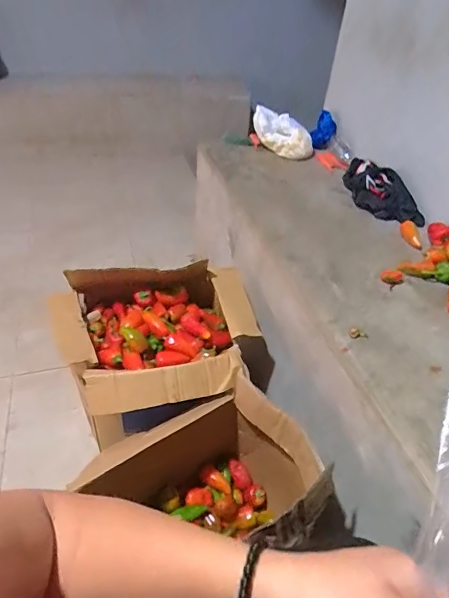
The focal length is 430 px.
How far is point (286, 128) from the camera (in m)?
1.298
